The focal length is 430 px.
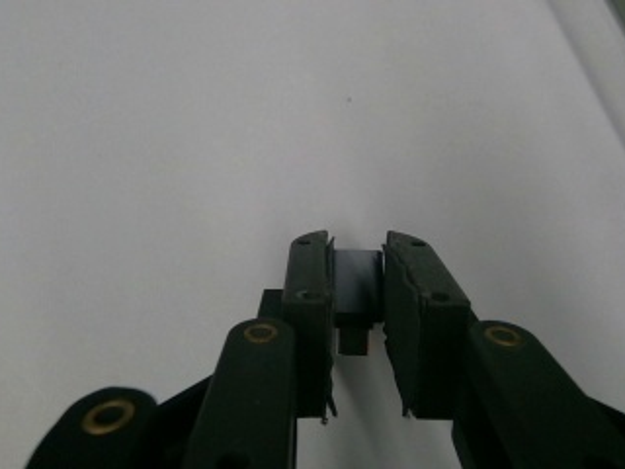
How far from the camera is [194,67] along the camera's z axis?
140mm

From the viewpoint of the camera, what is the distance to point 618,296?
11.8 centimetres

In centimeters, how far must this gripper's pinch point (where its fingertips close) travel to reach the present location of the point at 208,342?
4.5

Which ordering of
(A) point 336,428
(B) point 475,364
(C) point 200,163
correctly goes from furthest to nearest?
1. (C) point 200,163
2. (A) point 336,428
3. (B) point 475,364

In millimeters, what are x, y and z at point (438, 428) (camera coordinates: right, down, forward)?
(33, 51, 110)

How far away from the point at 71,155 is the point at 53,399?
7.3 cm

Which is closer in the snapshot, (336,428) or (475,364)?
(475,364)

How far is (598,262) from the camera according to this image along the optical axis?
4.72 inches

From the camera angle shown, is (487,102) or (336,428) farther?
(487,102)

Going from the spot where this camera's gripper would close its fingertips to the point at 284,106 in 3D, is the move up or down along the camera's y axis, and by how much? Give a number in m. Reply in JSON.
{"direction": "up", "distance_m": 0.047}

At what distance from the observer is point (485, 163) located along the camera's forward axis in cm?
12.9

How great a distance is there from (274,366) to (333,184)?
77 mm

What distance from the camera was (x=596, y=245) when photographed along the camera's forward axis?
0.398 ft

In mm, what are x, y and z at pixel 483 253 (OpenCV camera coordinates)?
(49, 5, 122)

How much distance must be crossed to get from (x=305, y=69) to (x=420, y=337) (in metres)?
0.10

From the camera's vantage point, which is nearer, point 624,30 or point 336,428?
point 336,428

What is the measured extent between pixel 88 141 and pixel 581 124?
15.5cm

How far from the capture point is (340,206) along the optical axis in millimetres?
127

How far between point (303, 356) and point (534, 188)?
0.09 meters

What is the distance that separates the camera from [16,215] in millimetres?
130

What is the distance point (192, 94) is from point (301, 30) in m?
0.04

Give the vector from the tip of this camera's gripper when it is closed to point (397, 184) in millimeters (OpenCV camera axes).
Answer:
(16, -21, 15)

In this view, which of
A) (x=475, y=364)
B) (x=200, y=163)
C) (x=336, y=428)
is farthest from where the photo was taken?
(x=200, y=163)

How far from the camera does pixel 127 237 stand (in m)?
0.13

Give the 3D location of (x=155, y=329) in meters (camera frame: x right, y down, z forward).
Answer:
(-0.044, 0.027, 0.120)

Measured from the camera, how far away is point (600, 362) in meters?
0.11

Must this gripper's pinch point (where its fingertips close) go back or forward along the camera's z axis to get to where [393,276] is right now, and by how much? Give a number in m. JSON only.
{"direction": "back", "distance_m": 0.028}
